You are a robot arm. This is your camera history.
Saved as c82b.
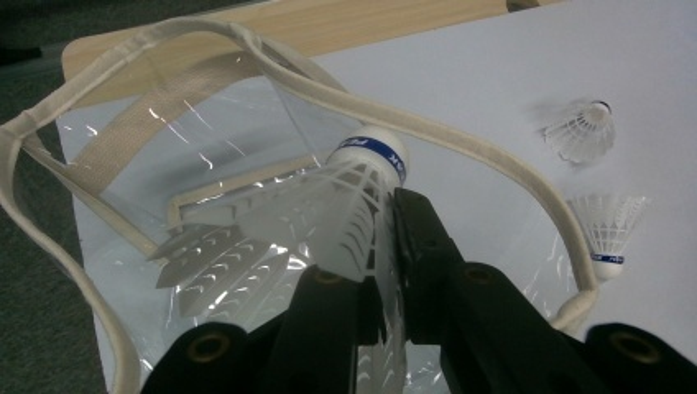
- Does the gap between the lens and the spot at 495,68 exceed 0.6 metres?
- no
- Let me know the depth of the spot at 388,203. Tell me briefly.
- That's 0.11 metres.
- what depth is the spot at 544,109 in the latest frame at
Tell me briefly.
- Roughly 0.40 metres from the viewpoint.
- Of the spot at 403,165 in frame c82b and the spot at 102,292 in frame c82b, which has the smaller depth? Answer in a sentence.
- The spot at 403,165 in frame c82b is the nearer one.
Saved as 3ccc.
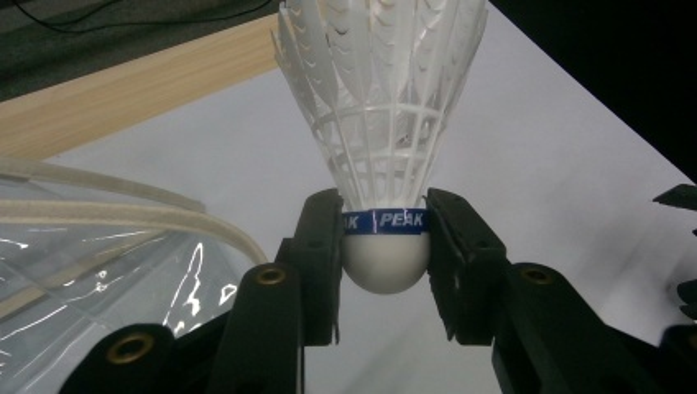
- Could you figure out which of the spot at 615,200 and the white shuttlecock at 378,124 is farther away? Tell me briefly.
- It would be the spot at 615,200.
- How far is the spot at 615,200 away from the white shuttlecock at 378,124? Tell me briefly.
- approx 0.46 metres
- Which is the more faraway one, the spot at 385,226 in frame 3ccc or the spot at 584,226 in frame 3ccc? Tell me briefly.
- I think the spot at 584,226 in frame 3ccc.
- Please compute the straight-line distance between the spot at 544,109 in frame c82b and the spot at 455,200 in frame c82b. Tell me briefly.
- The distance is about 0.16 metres.
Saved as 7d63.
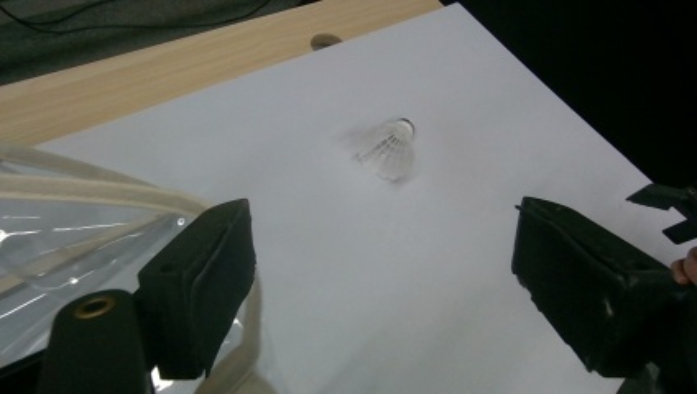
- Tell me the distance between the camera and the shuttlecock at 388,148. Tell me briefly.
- Looks like 0.41 metres.
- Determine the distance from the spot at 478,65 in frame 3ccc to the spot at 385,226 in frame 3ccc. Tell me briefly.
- Approximately 0.47 metres.
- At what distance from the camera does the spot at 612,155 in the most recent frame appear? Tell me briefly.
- About 0.49 metres from the camera.
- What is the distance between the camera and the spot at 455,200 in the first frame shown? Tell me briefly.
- Its depth is about 0.36 metres.
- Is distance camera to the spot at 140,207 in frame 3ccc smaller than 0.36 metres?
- yes
